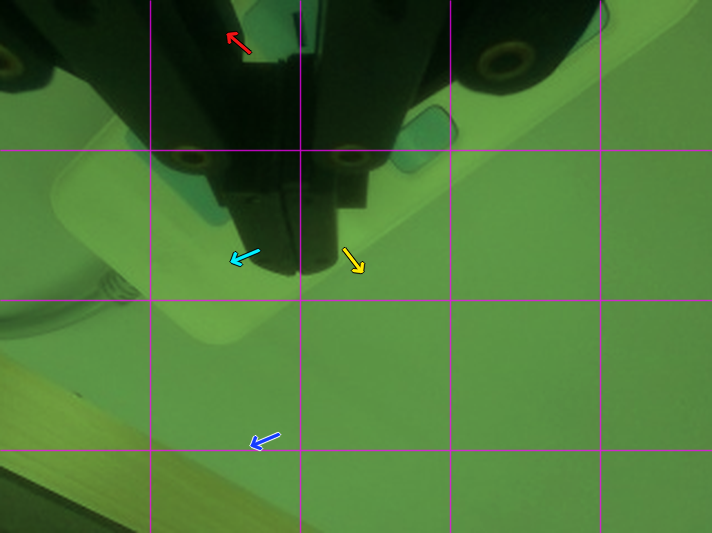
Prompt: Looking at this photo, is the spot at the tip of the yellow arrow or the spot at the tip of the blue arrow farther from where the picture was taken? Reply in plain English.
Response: My answer is the spot at the tip of the blue arrow.

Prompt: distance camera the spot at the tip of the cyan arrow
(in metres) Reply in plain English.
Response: Close to 0.142 meters.

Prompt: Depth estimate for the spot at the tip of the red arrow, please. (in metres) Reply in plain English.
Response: It's roughly 0.072 meters from the lens.

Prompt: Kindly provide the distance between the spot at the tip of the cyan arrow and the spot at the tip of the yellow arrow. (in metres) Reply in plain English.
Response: My estimate is 0.055 meters.

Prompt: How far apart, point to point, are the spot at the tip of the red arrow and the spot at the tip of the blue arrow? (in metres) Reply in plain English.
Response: About 0.194 meters.

